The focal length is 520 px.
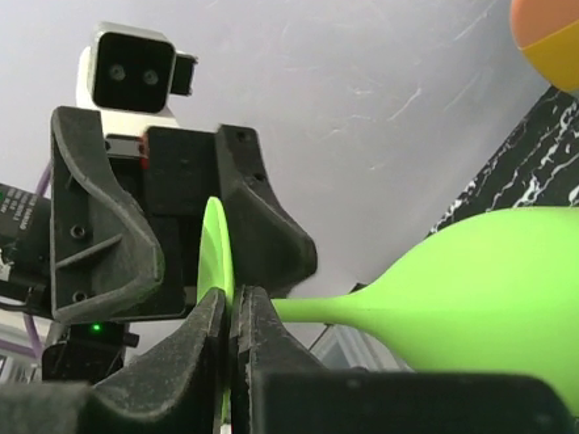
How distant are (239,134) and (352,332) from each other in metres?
0.60

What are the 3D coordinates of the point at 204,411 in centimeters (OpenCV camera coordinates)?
(-1.4, 3.3, 8.5)

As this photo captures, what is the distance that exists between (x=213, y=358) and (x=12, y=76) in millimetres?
586

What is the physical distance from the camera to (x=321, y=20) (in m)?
0.63

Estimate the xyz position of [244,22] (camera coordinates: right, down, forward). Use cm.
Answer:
(-5.3, -22.6, 60.8)

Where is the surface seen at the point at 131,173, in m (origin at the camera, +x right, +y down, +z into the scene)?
(-0.081, -0.022, 0.261)

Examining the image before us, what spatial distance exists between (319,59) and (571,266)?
20.83 inches

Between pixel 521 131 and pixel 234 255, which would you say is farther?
pixel 521 131

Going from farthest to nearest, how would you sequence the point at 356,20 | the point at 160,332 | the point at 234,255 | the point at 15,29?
the point at 160,332
the point at 356,20
the point at 15,29
the point at 234,255

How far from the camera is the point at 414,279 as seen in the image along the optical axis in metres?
0.18

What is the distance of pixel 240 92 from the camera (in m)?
0.65

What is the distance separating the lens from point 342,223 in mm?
781

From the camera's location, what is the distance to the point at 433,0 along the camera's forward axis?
652 mm

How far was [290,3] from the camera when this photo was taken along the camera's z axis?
2.004 feet

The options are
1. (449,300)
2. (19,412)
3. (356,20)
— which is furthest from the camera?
(356,20)

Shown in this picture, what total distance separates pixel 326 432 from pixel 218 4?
0.62 meters

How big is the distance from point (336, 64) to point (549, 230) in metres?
0.52

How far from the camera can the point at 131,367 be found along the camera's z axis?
82 mm

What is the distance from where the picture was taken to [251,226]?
234 mm

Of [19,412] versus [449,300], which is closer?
[19,412]

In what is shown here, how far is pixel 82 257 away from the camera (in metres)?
0.21

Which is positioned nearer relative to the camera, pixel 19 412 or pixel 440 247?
pixel 19 412

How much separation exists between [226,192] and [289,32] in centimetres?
42.3
